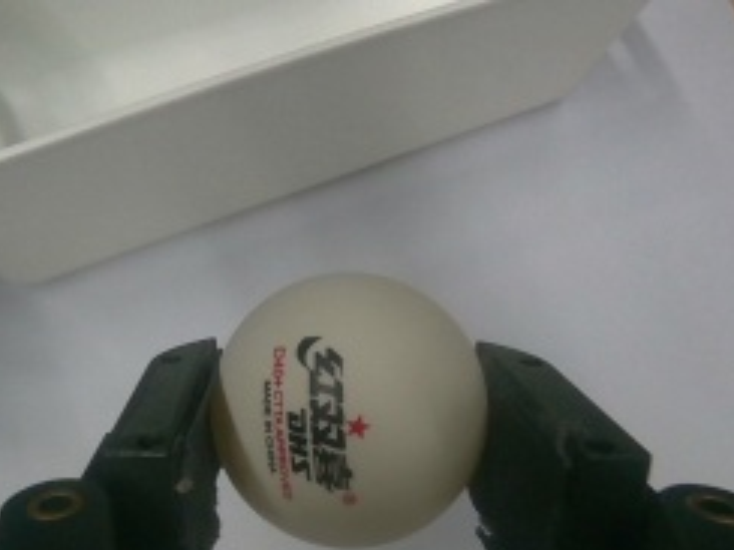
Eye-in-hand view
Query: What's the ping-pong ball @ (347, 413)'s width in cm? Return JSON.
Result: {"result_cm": 3.8}
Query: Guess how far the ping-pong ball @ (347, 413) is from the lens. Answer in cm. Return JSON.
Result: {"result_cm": 8.1}
